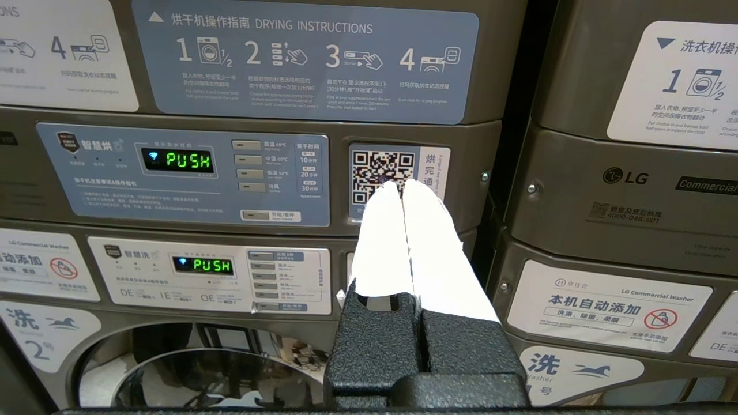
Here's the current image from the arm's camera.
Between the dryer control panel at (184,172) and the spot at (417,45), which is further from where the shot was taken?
The dryer control panel at (184,172)
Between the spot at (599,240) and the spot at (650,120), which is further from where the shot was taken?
The spot at (599,240)
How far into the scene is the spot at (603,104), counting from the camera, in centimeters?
Around 32.0 centimetres
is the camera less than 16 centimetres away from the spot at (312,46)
No
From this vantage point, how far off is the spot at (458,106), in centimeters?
Around 34.3 centimetres
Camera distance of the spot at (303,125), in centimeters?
Around 34.9 centimetres
